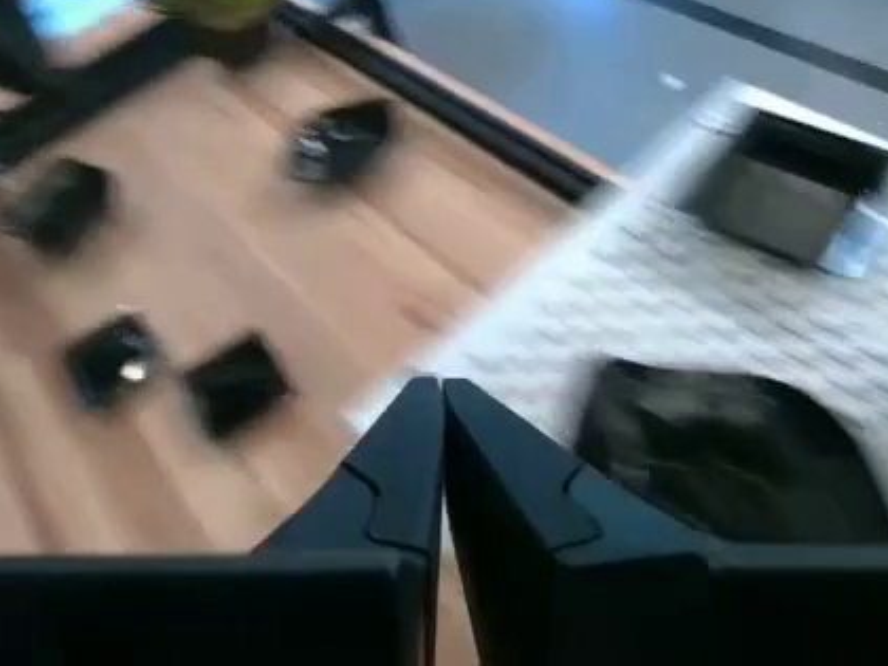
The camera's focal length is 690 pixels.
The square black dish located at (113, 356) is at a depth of 472 mm.
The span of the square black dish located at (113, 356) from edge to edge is 60 mm.
